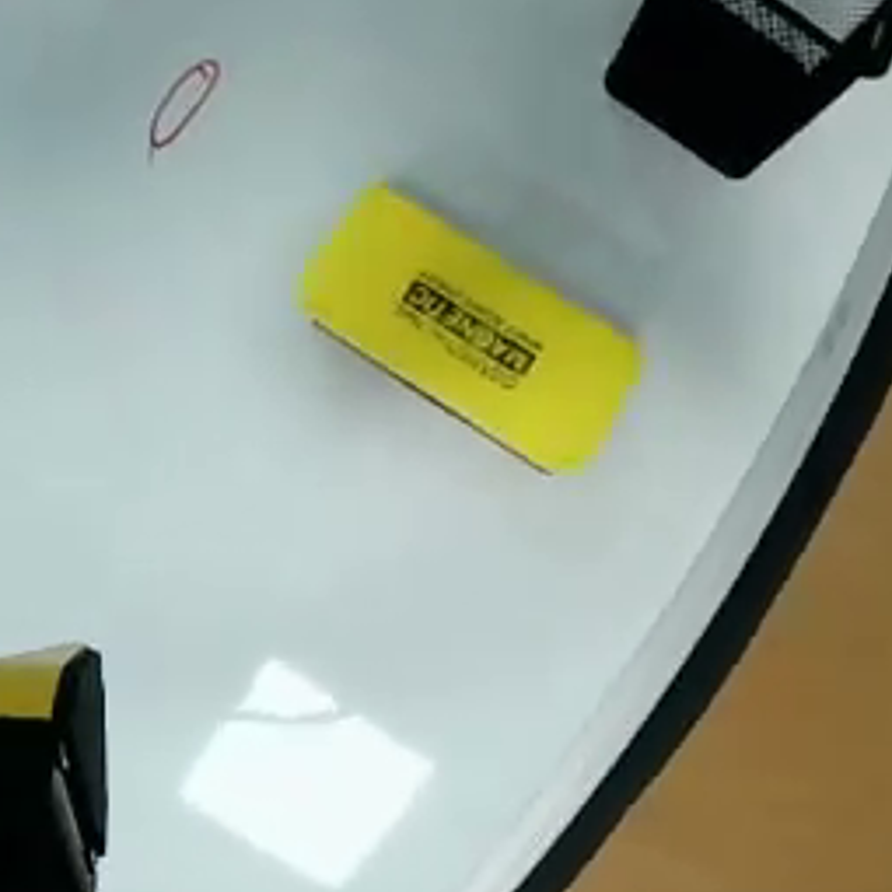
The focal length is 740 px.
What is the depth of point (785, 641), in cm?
105.0
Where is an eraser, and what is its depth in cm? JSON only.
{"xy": [466, 334], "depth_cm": 23.2}
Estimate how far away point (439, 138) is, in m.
0.271
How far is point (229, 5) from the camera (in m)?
0.269
